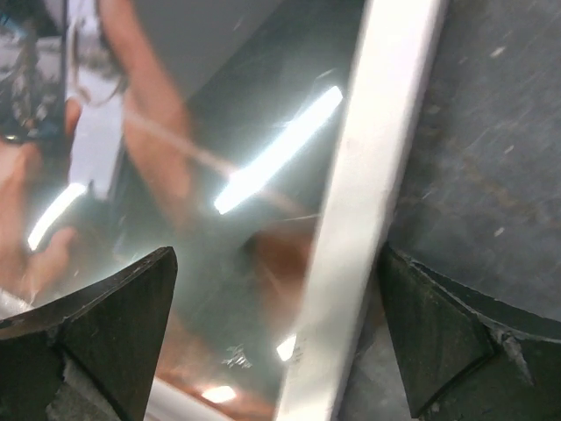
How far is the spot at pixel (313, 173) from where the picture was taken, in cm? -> ~15.6 centimeters.
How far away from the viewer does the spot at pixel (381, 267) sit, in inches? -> ~5.6 inches.
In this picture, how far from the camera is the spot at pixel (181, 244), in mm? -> ~187 millimeters.
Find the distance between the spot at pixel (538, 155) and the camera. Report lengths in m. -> ~0.128 meters.
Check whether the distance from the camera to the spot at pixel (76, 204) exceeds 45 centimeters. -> No.
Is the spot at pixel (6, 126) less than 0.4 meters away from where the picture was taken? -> Yes.
